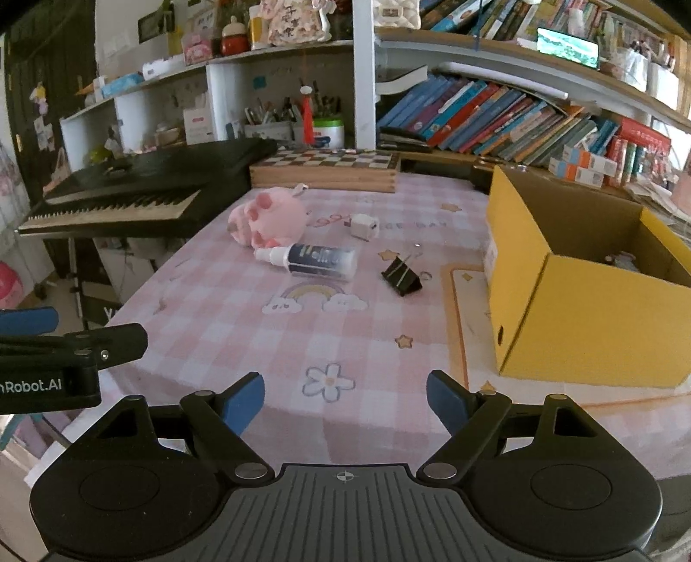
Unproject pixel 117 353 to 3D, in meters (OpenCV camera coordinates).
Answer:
(-0.106, 0.025, 0.120)

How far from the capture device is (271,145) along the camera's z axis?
0.689 metres

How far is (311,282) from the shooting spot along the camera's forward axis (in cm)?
34.9

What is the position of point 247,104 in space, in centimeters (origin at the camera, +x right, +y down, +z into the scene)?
(-31.3, -60.9, 84.6)

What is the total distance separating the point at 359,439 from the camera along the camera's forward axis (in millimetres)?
214

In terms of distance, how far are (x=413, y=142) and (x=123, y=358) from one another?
0.721 m

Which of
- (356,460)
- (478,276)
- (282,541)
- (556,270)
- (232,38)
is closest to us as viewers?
(282,541)

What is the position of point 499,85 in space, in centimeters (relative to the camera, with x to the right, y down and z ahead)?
(35.5, -49.8, 57.1)

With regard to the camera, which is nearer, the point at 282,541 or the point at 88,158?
the point at 282,541

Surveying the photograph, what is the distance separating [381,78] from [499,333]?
793mm

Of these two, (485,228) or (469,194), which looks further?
(469,194)

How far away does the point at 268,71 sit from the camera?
812 millimetres

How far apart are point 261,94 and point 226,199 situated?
56.6cm

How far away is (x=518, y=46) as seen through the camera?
44.8 cm

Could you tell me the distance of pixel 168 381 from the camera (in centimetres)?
24.6

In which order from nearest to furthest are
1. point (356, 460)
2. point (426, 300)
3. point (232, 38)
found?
point (356, 460)
point (426, 300)
point (232, 38)

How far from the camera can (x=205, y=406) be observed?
79 mm

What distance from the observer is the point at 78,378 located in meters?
0.080

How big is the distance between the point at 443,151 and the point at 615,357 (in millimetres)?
634

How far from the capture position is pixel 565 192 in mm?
312

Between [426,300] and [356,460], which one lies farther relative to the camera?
[426,300]

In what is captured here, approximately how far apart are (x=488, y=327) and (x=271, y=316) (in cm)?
20.9

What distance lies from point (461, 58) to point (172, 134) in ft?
2.909
